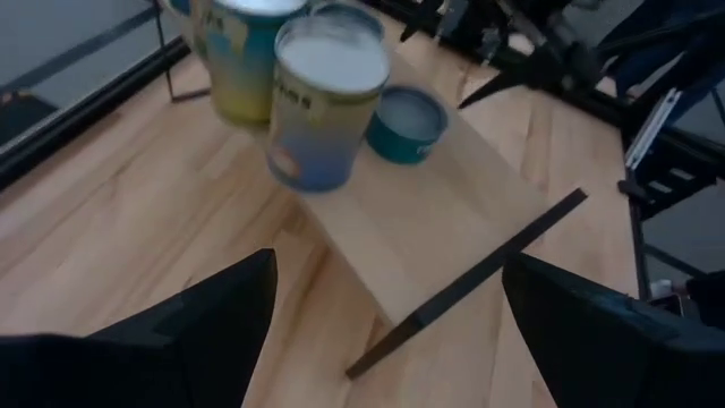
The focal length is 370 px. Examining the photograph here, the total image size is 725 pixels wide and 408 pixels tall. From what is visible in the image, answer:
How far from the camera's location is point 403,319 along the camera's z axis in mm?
241

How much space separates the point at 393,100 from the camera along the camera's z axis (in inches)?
12.58

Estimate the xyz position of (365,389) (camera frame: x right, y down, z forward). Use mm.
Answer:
(0, 173, 348)

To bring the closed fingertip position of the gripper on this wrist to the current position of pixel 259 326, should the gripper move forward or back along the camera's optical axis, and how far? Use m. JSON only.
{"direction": "back", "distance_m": 0.017}

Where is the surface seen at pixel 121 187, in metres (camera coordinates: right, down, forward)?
(-0.260, -0.021, 0.389)

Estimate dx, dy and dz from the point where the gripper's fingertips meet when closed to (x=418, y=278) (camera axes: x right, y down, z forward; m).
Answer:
(0.028, 0.031, 0.151)

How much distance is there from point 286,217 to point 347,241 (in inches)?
7.15

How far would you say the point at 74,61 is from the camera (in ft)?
5.02

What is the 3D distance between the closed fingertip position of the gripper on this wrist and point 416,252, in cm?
16.6

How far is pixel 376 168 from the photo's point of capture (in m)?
0.31

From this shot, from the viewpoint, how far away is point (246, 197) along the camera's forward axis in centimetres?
42.4

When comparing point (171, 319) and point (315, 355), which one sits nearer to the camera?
point (171, 319)

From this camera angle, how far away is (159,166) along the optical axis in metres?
0.41

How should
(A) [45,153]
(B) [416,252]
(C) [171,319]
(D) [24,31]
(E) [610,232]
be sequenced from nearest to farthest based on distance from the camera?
(C) [171,319] → (B) [416,252] → (A) [45,153] → (E) [610,232] → (D) [24,31]

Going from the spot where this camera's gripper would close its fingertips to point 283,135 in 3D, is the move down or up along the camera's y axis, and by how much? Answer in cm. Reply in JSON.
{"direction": "up", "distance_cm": 6.5}

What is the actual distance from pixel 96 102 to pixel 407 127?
0.37 m

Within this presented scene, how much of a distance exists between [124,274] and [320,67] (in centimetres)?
28.4

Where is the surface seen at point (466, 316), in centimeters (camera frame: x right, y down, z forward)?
(11.5, 12.4, 41.6)

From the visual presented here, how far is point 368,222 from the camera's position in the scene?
27.6cm

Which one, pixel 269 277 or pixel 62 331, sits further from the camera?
pixel 62 331

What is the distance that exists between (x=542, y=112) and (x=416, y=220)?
53.3 centimetres

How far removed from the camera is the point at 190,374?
0.204ft

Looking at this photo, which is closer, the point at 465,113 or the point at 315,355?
the point at 315,355

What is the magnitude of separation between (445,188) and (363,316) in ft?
0.54

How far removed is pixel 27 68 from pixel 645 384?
205.1cm

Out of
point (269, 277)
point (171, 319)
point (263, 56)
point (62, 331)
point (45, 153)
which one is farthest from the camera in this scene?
point (45, 153)

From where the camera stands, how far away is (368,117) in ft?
0.74
